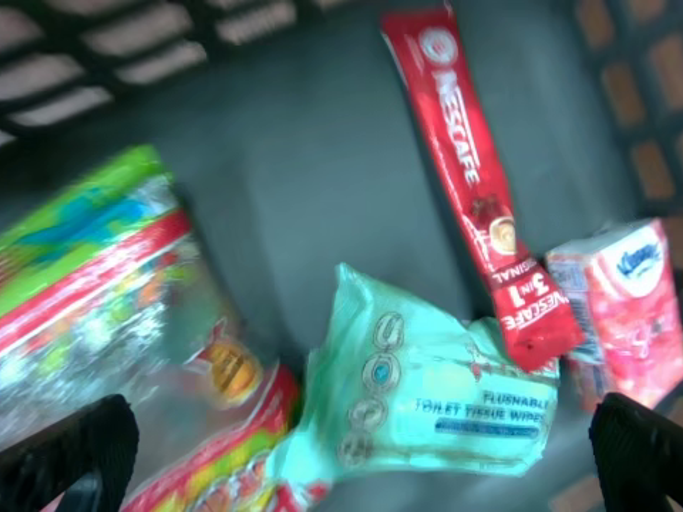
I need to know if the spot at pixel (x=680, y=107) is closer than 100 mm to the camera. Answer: no
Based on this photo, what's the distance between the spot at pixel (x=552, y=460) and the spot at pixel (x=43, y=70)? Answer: 250 mm
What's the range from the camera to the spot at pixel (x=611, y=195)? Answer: 208 mm
